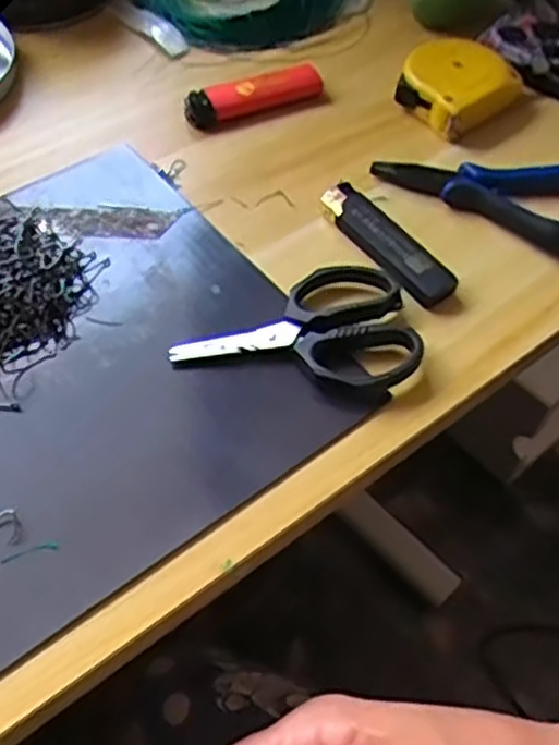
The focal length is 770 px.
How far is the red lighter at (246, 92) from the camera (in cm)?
41.9
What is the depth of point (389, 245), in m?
0.353
